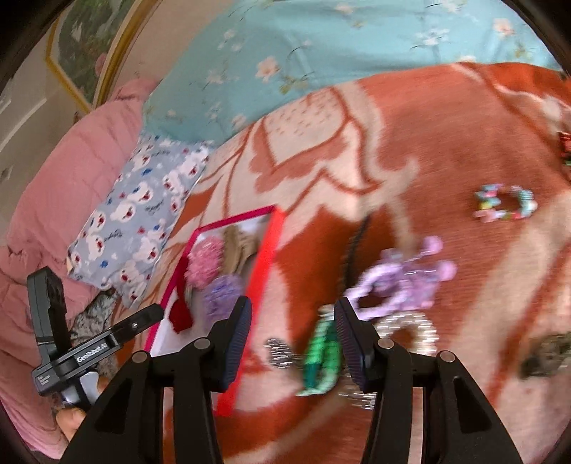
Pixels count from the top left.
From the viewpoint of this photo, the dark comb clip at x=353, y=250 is 245 millimetres away.
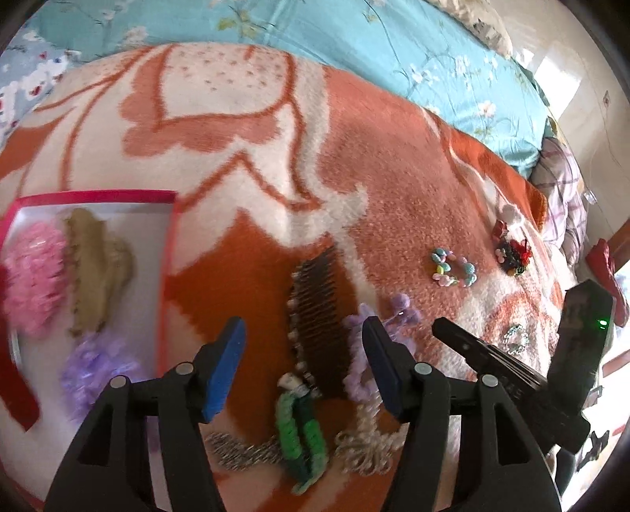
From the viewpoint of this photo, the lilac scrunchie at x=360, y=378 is 141 millimetres away.
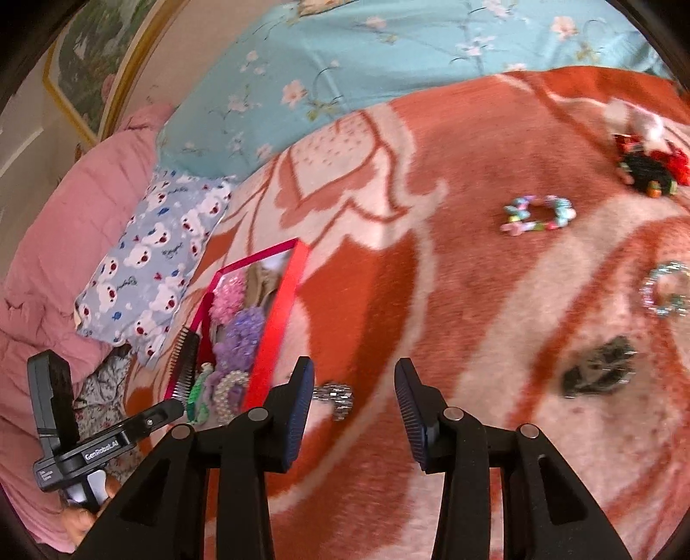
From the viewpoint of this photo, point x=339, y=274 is 323 millimetres away.
